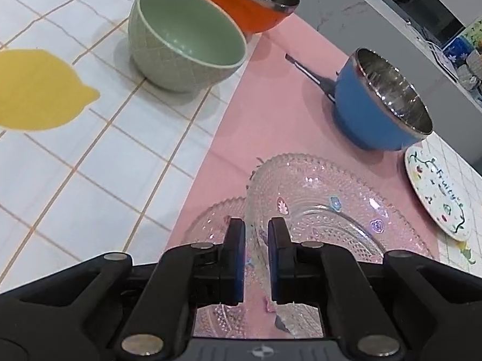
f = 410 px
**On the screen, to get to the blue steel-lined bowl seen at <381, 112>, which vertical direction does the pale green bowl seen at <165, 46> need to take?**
Down.

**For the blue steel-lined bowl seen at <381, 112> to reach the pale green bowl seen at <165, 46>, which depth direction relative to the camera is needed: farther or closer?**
Closer.

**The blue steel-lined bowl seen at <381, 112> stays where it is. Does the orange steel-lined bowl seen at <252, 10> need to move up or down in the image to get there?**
Down.

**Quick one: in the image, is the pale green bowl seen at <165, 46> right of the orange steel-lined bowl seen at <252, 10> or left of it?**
Left.

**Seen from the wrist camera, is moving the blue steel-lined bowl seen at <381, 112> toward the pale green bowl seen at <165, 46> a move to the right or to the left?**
Left.

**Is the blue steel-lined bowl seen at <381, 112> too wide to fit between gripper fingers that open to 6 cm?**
Yes.

